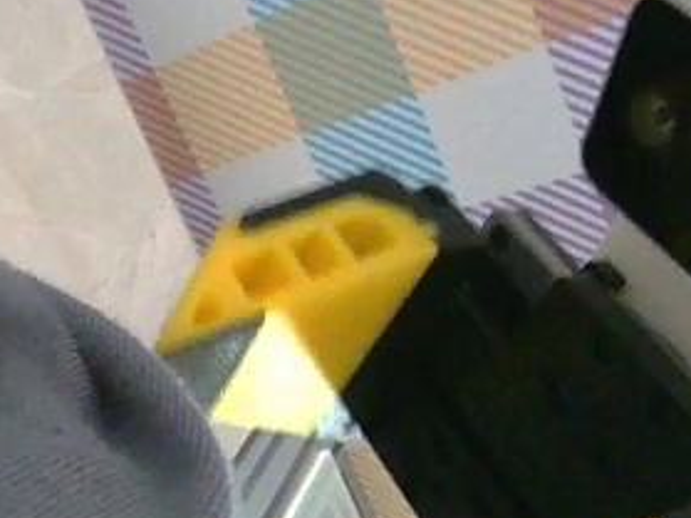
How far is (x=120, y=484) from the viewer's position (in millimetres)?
69

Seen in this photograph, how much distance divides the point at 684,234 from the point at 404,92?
0.522 m

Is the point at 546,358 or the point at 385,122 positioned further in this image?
the point at 385,122

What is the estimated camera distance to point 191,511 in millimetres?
72

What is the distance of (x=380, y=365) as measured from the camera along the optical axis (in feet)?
0.712

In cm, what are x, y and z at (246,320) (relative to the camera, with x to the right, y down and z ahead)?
(-1.8, 1.1, 17.5)

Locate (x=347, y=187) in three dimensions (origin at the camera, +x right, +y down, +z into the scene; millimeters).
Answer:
(0, -14, 202)

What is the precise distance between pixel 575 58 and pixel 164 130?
0.294 meters

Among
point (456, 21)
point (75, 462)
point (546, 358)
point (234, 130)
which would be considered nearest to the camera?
point (75, 462)

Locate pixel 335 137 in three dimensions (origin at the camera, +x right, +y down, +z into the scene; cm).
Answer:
(-0.9, -8.6, 71.1)

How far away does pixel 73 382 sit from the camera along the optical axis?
0.258ft

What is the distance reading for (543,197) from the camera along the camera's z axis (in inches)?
27.21

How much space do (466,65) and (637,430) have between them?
50.9 cm

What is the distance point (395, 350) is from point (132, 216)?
1.446 feet

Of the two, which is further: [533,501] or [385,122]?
[385,122]

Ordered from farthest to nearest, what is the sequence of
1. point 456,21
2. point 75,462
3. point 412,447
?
point 456,21, point 412,447, point 75,462

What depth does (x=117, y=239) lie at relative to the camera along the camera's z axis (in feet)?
1.983

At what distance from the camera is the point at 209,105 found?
28.55 inches

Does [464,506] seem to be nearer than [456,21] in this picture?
Yes

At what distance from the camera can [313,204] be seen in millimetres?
197

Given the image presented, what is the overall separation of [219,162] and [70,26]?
167 mm

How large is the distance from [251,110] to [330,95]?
0.200 ft

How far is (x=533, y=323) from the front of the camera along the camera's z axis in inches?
7.87
